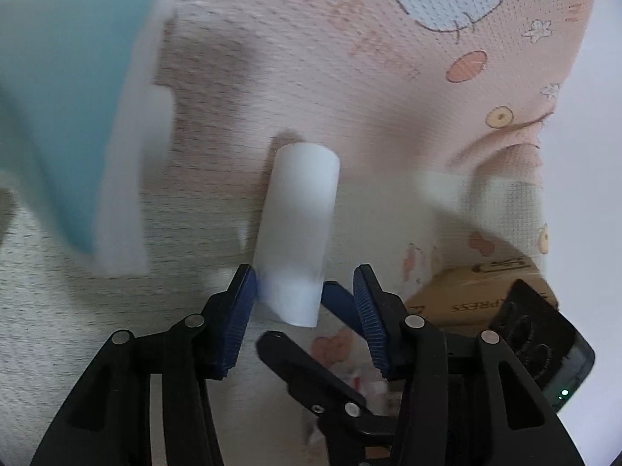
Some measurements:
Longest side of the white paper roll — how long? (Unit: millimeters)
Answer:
About 97 mm
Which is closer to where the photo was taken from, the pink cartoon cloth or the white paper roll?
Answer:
The white paper roll
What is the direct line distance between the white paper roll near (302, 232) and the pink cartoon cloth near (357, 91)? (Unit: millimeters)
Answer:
About 123 mm
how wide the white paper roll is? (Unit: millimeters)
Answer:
About 39 mm
